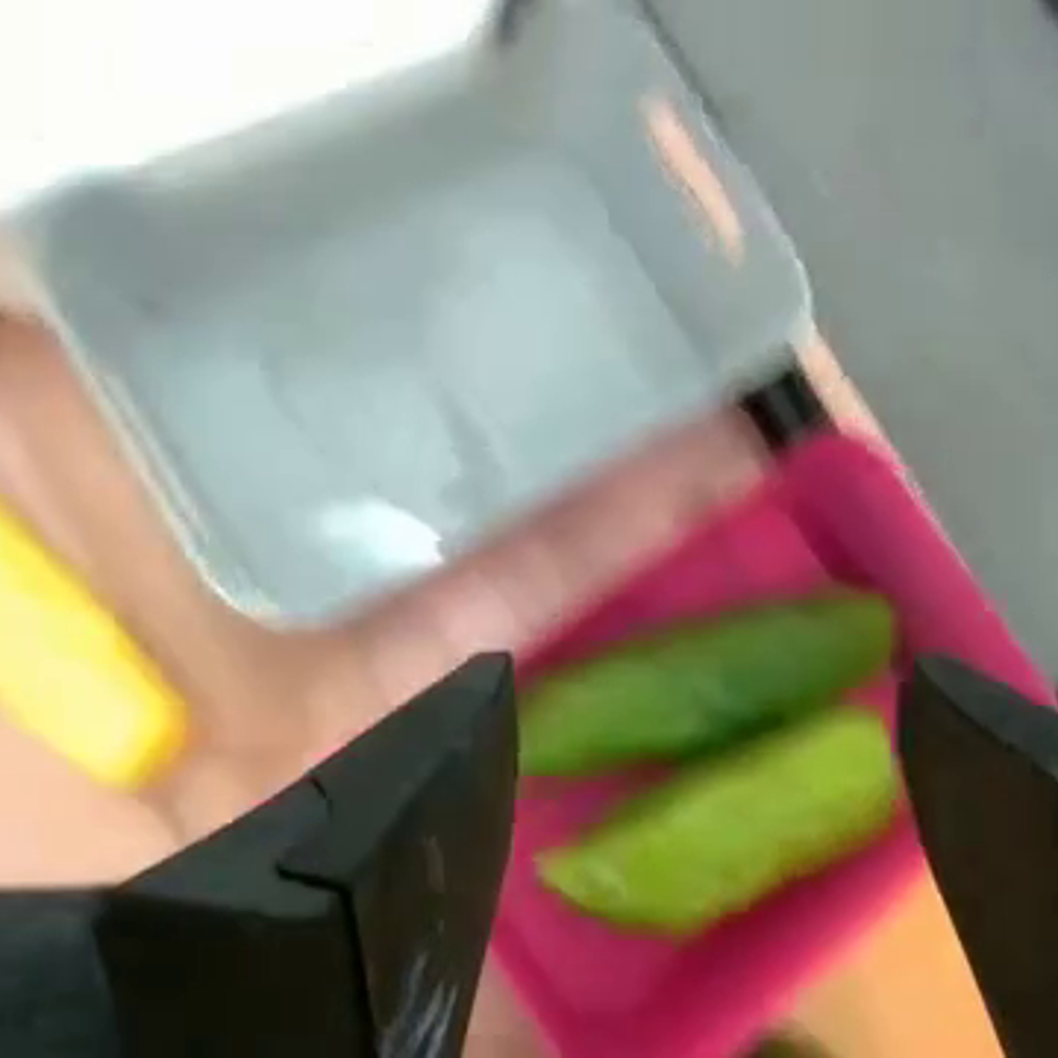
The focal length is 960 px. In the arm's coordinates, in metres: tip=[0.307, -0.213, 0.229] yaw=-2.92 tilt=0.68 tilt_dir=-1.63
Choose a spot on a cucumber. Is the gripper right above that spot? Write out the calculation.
Cucumber: pixel (697, 686)
Going straight down, the gripper lands at: (502, 776)
Gap right in the image ≈ 0.057 m
Gap up in the image ≈ 0.026 m
Image right, in the arm's axes = (cos(yaw), sin(yaw)) = (cos(-2.92), sin(-2.92)) = (-0.976, -0.220)
Image up, in the arm's axes = (-sin(yaw), cos(yaw)) = (0.220, -0.976)
Move = gap right × image right + gap up × image up = 0.057 × (-0.976, -0.220) + 0.026 × (0.220, -0.976) = (-0.050, -0.038) m
New position = tip + move = (0.307, -0.213) + (-0.050, -0.038) = (0.257, -0.251) m
Distance to move = √((-0.050)² + (-0.038)²) = 0.063 m
Lined up (within 0.02 m)? 0.063 ≥ 0.02, so no
